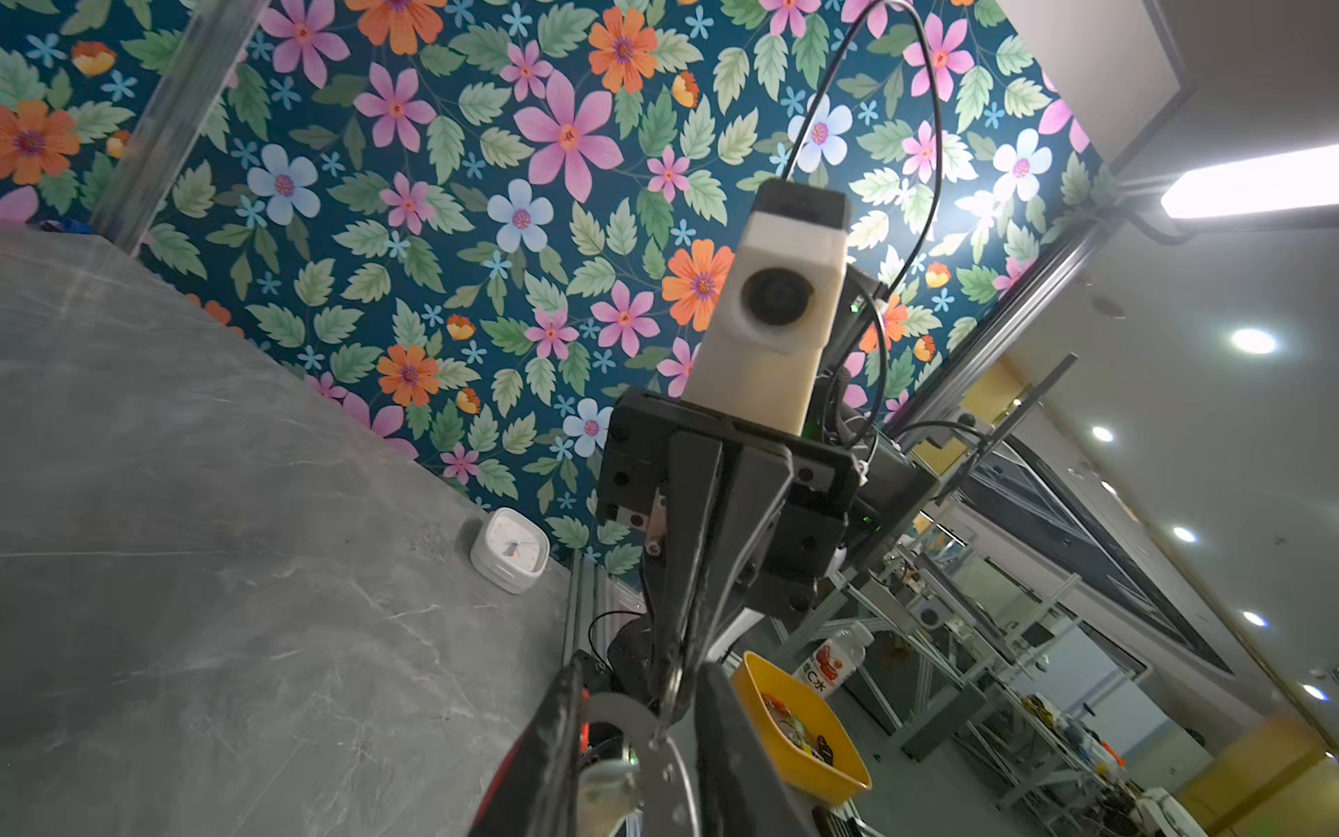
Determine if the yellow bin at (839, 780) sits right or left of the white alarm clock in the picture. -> right
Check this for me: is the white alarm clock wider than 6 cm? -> yes
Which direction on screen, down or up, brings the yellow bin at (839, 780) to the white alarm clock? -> up
